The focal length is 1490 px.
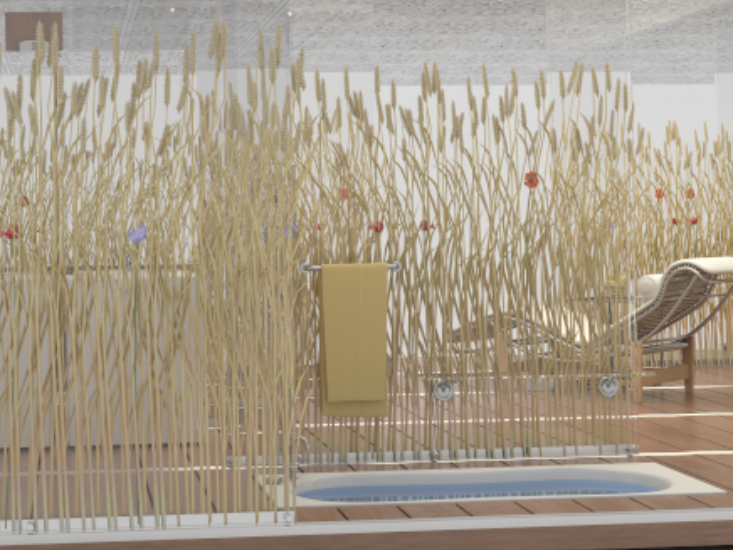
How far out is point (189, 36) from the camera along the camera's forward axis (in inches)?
197

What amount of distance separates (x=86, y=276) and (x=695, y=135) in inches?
261

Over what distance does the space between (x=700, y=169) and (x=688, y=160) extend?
103 millimetres

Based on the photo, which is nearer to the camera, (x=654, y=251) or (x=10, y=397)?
(x=10, y=397)

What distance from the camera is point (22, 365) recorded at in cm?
493

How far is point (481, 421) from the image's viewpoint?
654 cm

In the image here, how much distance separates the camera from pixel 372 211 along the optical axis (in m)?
6.42

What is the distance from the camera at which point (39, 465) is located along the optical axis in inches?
195

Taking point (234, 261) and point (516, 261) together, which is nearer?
point (234, 261)

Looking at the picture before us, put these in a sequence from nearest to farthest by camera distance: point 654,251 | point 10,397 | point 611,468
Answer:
point 10,397
point 611,468
point 654,251

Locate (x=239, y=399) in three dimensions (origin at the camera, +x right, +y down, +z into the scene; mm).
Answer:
(-433, 423, 5077)

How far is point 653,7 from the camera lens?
10.6 m

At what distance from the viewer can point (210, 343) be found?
5.05 m

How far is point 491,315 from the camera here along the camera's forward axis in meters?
6.54

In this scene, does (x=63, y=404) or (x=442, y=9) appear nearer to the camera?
(x=63, y=404)

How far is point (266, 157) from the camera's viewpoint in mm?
5067

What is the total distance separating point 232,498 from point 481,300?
1.85 m

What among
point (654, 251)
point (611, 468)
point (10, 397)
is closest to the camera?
point (10, 397)

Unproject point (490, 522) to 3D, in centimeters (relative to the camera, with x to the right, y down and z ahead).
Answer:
(42, 85, 528)

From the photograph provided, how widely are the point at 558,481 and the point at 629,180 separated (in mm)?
1358

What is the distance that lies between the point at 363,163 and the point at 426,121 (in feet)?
1.07

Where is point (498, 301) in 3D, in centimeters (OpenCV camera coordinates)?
(56, 11, 654)

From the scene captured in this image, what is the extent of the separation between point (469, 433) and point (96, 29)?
257 cm
